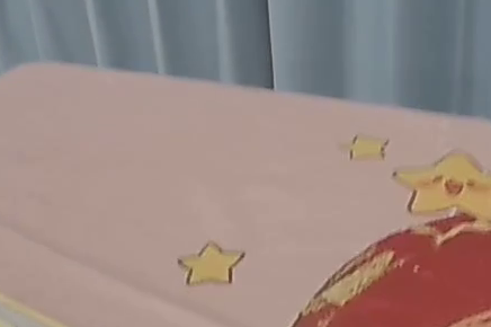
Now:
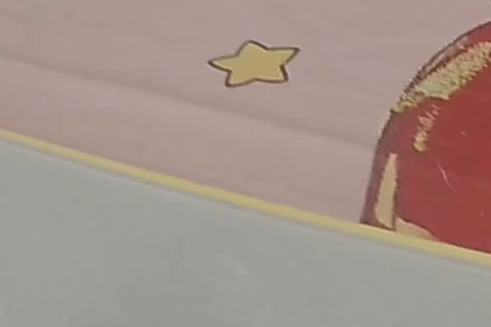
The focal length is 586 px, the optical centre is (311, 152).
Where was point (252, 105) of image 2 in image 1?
[203, 303]
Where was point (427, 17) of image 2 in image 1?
[349, 226]
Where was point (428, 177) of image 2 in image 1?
out of view
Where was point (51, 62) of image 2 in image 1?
[63, 248]
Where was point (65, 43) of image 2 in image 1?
[76, 231]
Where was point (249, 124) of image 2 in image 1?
[196, 319]
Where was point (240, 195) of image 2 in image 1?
out of view
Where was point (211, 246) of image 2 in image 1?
out of view
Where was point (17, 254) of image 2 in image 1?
out of view
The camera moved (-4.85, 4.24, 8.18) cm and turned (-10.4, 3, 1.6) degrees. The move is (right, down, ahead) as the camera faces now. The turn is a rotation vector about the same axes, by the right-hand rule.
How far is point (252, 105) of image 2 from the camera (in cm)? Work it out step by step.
Match in image 1: (203, 303)
Lens distortion: small
Without the rotation = (203, 303) rotated by (10.4, -3, -1.6) degrees = (177, 198)
Disparity in y = 198 - 105 = 93 px
Pixels from centre = 198 - 152 = 46 px
Depth = (focal length × move down - pixels from centre × move ahead) / disparity = (586 × 4.24 - 46 × 8.18) / 93 = (2484.64 - 376.28) / 93 = 2108.36 / 93 = 22.7 cm
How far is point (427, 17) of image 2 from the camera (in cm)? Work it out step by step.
Match in image 1: (349, 226)
Lens distortion: small
Without the rotation = (349, 226) rotated by (10.4, -3, -1.6) degrees = (319, 119)
Disparity in x = 319 - 427 = -108 px
Pixels from centre = 319 - 311 = 8 px
Depth = (focal length × move right - pixels from centre × move ahead) / disparity = (586 × (-4.85) - 8 × 8.18) / (-108) = (-2842.1 - 65.44) / (-108) = -2907.54 / (-108) = 26.9 cm
